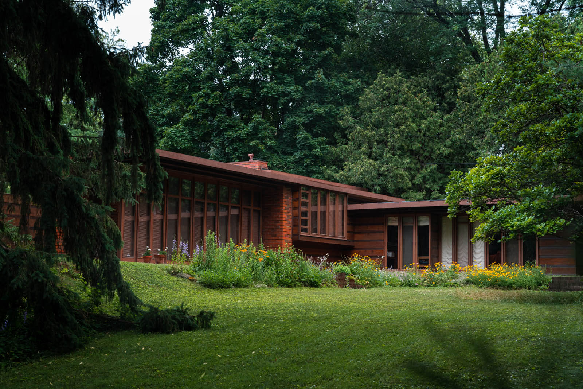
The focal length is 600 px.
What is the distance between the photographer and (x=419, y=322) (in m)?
7.36

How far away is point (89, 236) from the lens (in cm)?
650

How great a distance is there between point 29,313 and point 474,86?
22632 mm

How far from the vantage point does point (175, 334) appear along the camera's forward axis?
7379mm

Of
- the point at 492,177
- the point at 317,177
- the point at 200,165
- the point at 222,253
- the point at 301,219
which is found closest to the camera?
the point at 492,177

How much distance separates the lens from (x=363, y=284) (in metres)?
15.4

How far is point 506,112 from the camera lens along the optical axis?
11281 mm

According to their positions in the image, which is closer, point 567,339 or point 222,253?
point 567,339

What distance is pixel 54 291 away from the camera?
625 centimetres

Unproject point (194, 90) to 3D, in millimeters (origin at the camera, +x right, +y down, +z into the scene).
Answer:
(-4746, -5057, 29031)

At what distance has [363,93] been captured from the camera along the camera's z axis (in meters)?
29.1

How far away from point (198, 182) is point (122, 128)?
1126 cm

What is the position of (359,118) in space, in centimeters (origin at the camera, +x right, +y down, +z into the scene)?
(315, -351, 2762)

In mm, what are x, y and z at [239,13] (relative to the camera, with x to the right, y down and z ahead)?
(-2607, -9137, 30141)

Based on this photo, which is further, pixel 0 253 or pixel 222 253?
pixel 222 253

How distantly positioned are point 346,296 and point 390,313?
3212 mm

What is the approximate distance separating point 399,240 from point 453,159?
21.8 feet

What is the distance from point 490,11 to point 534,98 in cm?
858

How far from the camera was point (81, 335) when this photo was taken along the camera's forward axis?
22.2ft

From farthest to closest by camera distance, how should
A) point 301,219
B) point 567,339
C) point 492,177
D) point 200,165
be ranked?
point 301,219 → point 200,165 → point 492,177 → point 567,339

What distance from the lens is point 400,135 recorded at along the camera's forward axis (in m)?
25.9

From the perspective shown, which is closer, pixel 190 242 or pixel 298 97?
pixel 190 242

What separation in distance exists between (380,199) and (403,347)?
18.2 metres
